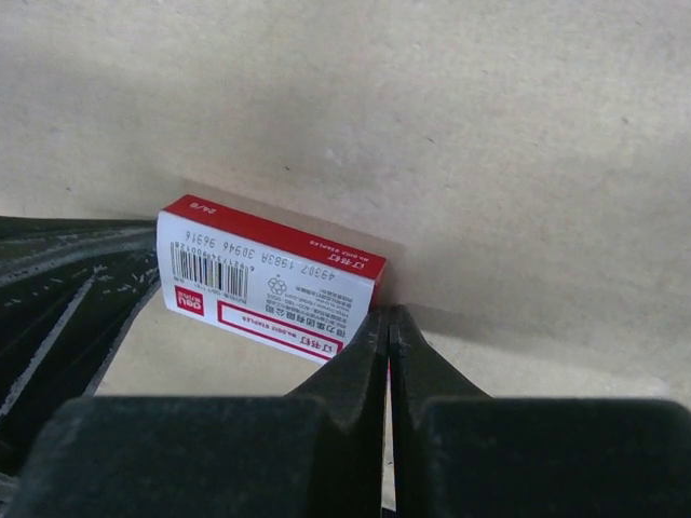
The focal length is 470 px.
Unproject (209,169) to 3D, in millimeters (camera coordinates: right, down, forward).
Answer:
(-41, -27, 149)

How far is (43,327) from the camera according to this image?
125 mm

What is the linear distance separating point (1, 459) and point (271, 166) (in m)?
0.098

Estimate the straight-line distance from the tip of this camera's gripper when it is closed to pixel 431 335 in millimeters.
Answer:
16

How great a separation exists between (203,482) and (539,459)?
0.023m

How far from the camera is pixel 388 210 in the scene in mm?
135

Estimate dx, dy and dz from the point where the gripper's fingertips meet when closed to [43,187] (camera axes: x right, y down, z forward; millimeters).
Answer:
(-120, -43, 28)

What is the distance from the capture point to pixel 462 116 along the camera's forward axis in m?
0.115

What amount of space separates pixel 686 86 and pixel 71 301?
15.7 centimetres

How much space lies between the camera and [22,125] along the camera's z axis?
0.166m

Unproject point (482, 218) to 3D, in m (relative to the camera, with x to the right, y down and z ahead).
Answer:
(0.038, -0.011, 0.126)

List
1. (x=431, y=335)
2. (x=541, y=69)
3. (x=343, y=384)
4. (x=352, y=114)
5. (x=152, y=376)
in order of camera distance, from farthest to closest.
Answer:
(x=152, y=376) → (x=431, y=335) → (x=352, y=114) → (x=541, y=69) → (x=343, y=384)

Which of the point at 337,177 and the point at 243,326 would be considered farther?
the point at 243,326

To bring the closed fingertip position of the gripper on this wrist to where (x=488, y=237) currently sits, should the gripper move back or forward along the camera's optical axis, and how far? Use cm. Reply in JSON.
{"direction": "back", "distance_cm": 2.1}

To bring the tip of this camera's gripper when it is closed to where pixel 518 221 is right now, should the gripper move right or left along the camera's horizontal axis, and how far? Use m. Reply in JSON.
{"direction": "right", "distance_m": 0.033}

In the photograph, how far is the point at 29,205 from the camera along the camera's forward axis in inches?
7.24

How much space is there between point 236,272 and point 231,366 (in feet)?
0.204

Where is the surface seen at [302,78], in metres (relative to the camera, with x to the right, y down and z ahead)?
(-0.011, -0.047, 0.125)

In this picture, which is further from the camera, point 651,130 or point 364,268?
point 364,268

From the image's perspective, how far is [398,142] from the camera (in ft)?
0.407

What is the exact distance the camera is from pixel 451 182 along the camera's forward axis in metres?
0.124

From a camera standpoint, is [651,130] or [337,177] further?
[337,177]

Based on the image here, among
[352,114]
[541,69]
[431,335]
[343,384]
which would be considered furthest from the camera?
[431,335]

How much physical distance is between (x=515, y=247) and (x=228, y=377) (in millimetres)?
128

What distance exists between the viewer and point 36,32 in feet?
0.479

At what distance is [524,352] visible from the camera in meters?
0.142

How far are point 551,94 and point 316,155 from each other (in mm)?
63
